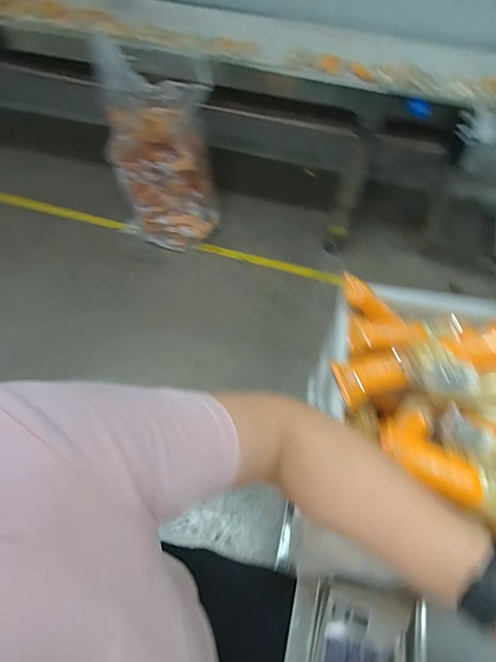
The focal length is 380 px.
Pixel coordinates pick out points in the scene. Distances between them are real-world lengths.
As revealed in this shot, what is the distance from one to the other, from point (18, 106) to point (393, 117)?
1.938m

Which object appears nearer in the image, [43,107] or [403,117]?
[403,117]

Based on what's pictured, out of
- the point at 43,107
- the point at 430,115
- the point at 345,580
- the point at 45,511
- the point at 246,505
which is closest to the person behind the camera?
the point at 45,511

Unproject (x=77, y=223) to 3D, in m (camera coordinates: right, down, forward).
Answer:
(-0.770, -0.487, 1.728)

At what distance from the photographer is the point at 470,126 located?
104.9cm

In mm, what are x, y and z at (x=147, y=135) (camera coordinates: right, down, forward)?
(-361, -703, 1374)

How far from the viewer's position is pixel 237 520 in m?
1.083

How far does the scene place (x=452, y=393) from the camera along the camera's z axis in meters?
0.361

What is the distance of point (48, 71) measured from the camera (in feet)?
4.693

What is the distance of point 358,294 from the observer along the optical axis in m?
0.480

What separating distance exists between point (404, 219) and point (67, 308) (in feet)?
4.913

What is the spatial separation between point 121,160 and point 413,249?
123.5cm

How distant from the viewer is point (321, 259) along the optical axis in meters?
1.816

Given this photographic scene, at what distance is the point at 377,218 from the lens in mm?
1577

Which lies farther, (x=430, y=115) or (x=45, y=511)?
(x=430, y=115)

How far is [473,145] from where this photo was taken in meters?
1.067

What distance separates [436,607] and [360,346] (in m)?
0.354

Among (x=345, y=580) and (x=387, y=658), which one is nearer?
(x=387, y=658)

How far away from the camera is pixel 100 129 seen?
1.987 meters

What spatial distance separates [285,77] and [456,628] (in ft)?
5.426

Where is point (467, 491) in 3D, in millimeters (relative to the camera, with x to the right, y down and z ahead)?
(194, 141, 336)

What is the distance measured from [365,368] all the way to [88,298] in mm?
1298

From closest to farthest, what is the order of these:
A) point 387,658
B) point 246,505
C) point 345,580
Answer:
point 387,658 → point 345,580 → point 246,505
